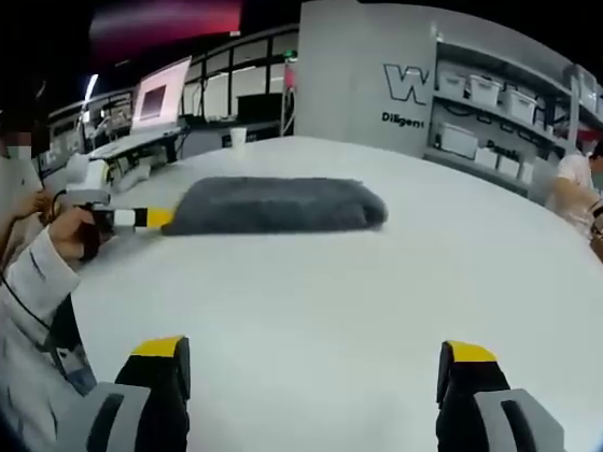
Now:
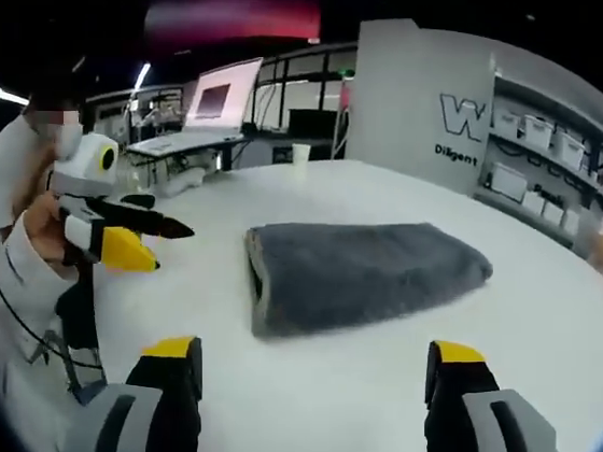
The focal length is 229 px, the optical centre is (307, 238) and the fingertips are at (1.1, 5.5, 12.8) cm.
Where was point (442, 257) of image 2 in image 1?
[326, 196]
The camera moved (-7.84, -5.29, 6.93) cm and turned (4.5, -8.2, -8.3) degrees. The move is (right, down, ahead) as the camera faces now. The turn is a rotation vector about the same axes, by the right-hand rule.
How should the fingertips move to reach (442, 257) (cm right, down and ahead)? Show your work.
Match in image 1: (326, 196)
Lens distortion: too large to triangulate
Estimated depth ≈ 29.7 cm
Right of the camera ≈ 20.0 cm
Down from the camera ≈ 2.8 cm
Offset = (right, down, depth) − fingertips = (20.0, 2.8, 29.7) − (1.1, 5.5, 12.8) = (18.9, -2.7, 16.9) cm
Between the fingers? no
